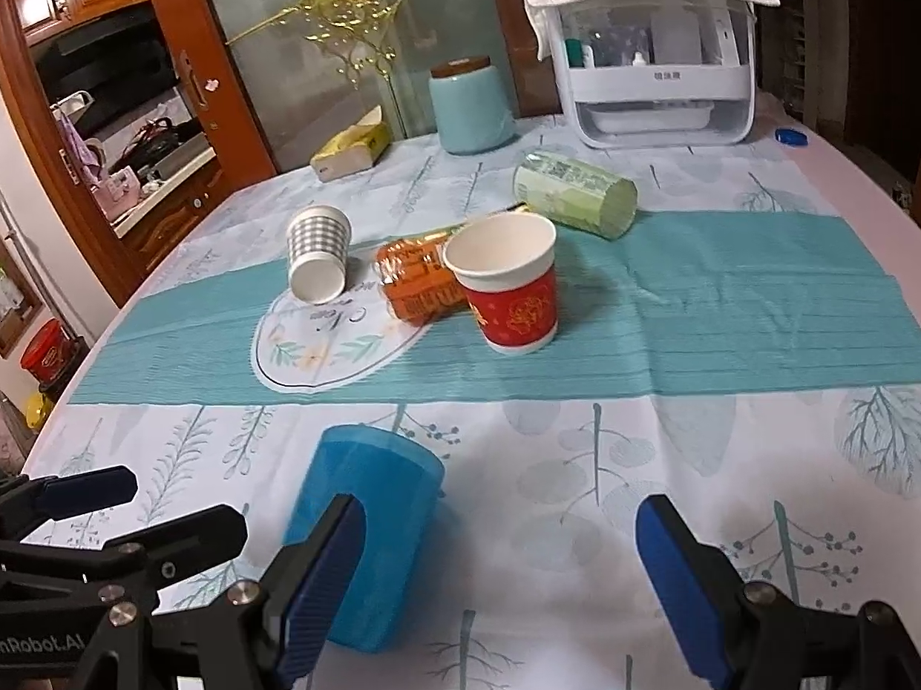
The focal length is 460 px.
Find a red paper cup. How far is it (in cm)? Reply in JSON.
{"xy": [500, 258], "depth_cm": 27.2}
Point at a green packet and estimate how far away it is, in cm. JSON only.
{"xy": [579, 195], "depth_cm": 35.0}
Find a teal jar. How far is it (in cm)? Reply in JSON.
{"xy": [471, 111], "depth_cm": 53.7}
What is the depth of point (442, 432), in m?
0.275
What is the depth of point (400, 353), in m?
0.333
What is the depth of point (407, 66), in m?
0.650
